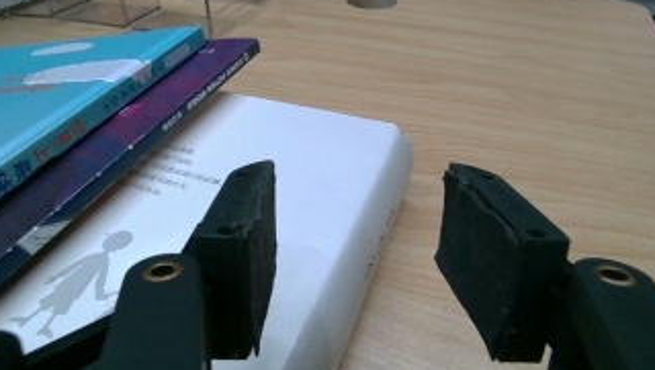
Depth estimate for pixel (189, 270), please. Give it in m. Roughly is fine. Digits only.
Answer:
0.07
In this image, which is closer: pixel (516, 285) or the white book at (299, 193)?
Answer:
pixel (516, 285)
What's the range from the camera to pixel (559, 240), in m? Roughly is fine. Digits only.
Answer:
0.07
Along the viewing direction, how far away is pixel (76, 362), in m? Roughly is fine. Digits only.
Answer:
0.06
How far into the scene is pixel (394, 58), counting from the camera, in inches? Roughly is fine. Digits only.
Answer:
13
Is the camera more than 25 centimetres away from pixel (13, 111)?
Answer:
nope
